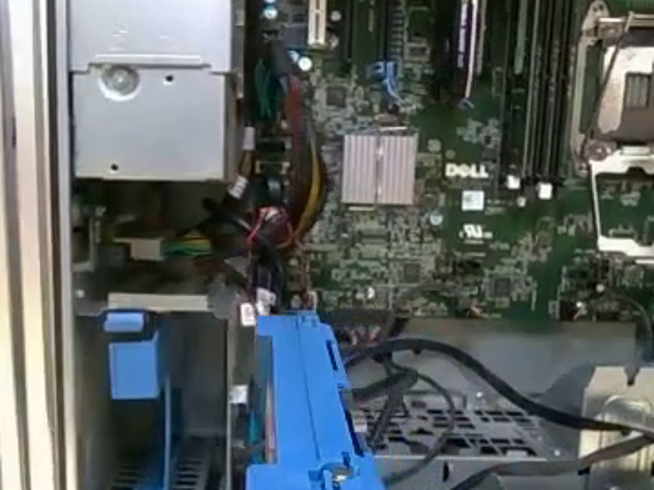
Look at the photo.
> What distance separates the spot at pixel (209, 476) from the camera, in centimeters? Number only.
39.5
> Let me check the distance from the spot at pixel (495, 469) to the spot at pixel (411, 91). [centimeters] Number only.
23.0
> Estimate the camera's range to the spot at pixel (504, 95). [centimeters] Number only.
46.6
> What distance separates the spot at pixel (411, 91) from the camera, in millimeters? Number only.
459
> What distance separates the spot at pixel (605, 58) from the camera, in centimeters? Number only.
46.7
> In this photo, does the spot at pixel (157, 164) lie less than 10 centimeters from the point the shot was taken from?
No
